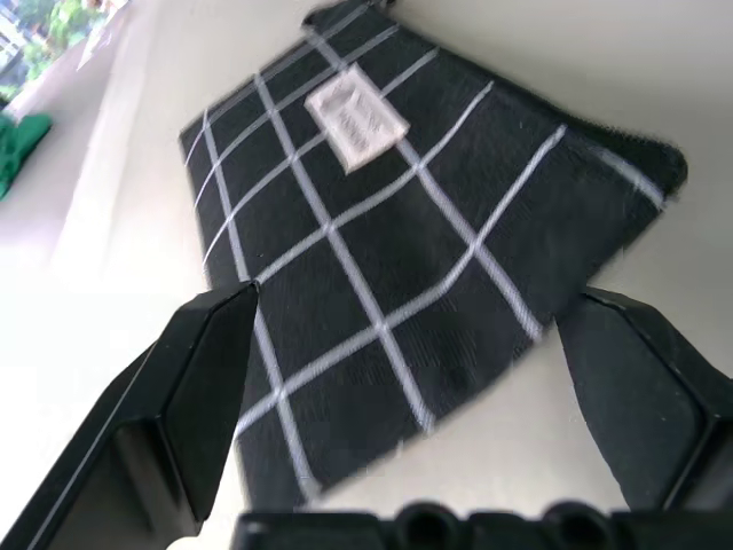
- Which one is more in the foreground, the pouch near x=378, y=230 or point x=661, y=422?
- point x=661, y=422
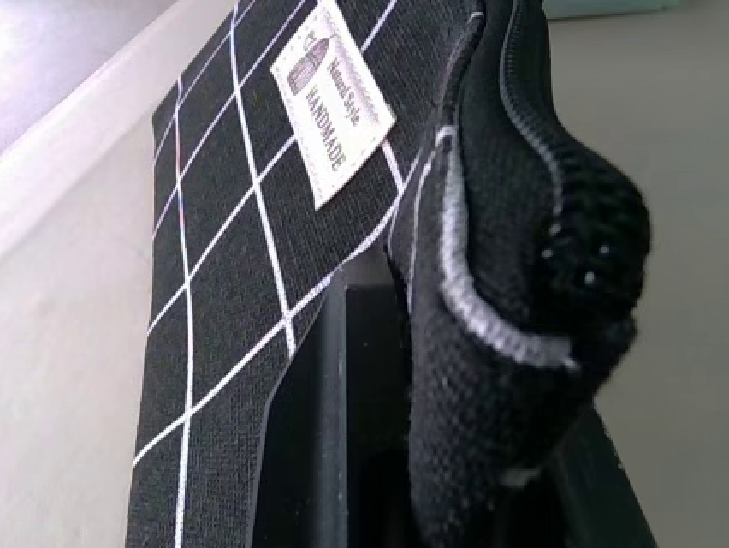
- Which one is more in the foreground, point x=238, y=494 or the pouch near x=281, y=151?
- point x=238, y=494
